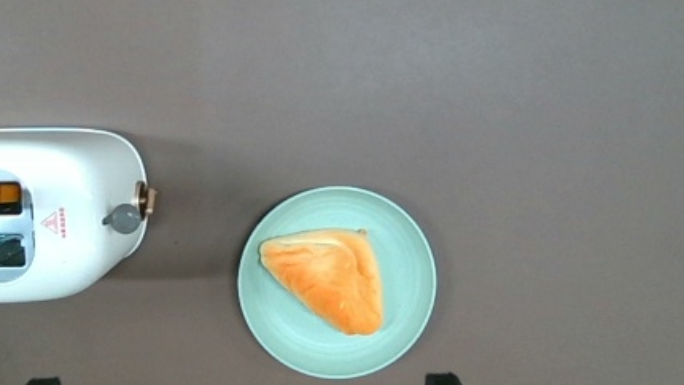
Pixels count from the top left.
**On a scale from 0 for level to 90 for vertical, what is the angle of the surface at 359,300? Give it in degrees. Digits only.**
26

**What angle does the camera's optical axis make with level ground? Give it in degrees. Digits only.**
81

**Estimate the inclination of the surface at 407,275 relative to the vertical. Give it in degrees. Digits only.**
83

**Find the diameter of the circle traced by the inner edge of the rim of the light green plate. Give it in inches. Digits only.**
7

